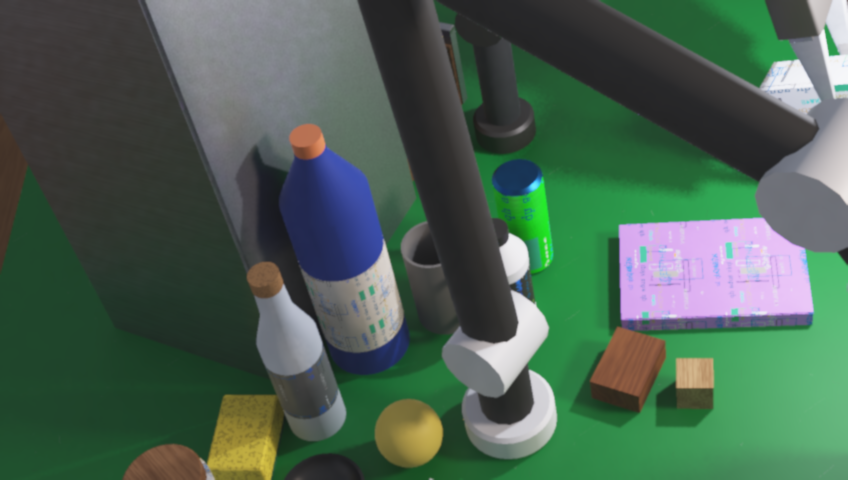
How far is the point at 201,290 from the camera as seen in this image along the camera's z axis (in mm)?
1372

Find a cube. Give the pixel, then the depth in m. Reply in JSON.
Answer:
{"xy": [694, 383], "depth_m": 1.320}

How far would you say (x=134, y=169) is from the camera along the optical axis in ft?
4.116

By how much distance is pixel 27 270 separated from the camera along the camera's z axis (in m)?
1.621

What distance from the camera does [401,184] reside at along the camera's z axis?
155.2 cm

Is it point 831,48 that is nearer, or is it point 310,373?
point 310,373

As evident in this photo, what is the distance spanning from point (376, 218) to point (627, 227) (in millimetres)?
320

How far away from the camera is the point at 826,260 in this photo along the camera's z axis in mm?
1439

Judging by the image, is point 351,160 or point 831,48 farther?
point 831,48

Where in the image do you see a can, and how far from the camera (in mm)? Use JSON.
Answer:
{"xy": [524, 208], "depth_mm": 1409}

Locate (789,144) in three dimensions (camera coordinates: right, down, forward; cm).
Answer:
(23.5, -6.1, 87.1)

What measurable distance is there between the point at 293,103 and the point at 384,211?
265 millimetres

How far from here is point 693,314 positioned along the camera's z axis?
1.395 meters

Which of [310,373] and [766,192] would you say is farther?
[310,373]

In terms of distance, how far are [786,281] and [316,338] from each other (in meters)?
0.492

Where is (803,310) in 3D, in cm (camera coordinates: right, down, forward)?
(38.5, 7.2, 137.7)

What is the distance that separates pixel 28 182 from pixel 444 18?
1.909ft

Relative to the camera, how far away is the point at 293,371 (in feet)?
4.270

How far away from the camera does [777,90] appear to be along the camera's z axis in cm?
144.0
